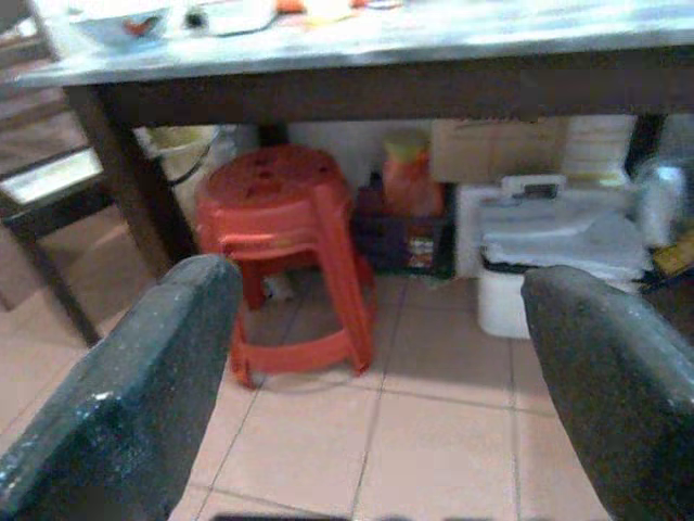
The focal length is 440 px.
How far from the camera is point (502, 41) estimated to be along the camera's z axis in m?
0.463

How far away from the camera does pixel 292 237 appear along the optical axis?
0.790m

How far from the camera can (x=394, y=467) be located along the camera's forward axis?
83.2cm

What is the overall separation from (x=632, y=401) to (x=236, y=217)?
2.498ft

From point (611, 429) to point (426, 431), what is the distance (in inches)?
34.66

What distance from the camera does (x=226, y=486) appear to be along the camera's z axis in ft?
2.769

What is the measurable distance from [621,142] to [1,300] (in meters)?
1.758

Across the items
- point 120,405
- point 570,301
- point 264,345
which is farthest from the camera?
point 264,345

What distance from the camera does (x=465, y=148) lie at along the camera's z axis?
102.8 centimetres

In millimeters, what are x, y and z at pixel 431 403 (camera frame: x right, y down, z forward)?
(175, 315, 929)

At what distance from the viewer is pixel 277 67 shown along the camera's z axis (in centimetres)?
54.1

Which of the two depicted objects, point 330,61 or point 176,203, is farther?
point 176,203

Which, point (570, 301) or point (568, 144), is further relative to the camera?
point (568, 144)

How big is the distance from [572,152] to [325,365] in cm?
75.4

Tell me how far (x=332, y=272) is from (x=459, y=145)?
44.4 cm

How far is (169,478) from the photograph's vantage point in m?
0.068

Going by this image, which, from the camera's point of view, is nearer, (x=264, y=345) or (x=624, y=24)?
(x=624, y=24)

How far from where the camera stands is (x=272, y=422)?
938mm

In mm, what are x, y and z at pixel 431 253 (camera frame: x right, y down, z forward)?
(232, -1, 1234)

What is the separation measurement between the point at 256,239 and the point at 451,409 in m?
0.528

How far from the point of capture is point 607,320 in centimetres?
7.2

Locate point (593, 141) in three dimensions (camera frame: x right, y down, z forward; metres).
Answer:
(0.550, -0.251, 0.985)

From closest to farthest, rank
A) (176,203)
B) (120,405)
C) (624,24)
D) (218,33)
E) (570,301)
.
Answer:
(120,405)
(570,301)
(624,24)
(218,33)
(176,203)
